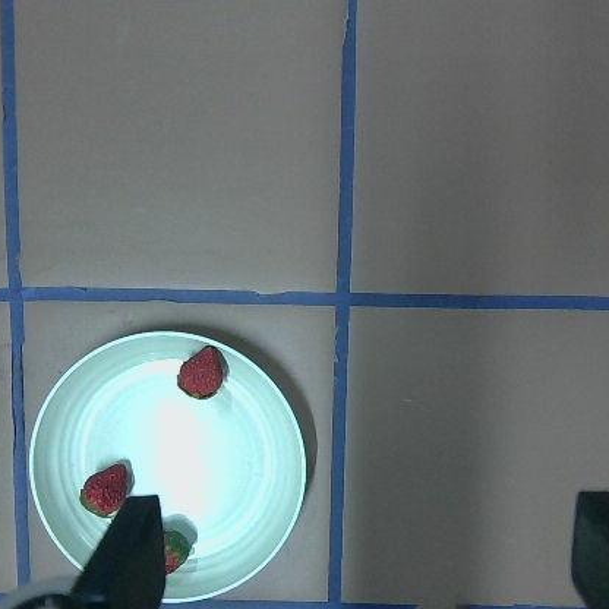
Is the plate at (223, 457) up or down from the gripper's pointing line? Down
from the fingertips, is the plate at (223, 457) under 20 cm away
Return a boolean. False
